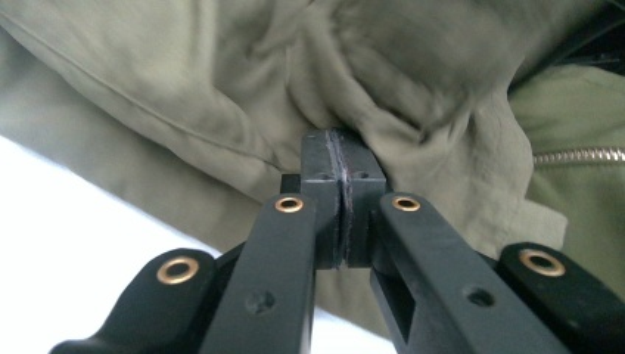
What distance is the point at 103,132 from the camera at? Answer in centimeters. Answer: 10.5cm
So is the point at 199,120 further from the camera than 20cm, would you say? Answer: No
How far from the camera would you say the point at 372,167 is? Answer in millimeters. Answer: 99mm
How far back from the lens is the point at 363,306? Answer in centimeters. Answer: 11.6cm
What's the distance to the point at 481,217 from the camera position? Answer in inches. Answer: 5.6in
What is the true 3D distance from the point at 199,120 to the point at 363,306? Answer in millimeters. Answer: 88mm
